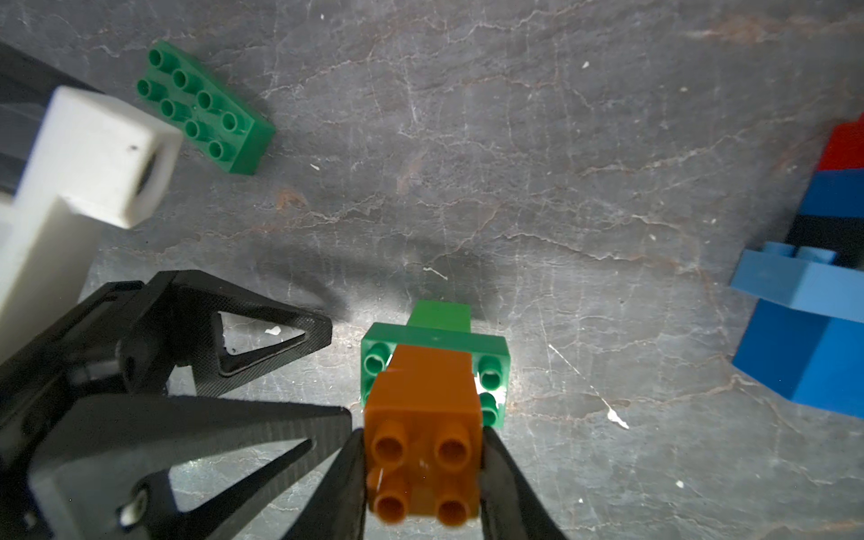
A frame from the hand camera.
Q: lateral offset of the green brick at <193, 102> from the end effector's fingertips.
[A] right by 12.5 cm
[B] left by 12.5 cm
B
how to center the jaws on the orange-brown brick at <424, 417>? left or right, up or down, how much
left by 0.0 cm, up by 1.7 cm
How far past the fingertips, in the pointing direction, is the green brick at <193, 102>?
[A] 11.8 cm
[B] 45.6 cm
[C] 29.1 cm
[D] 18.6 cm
A
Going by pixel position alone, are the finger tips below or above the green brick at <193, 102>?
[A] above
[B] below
B
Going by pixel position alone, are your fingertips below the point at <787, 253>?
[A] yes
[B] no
A
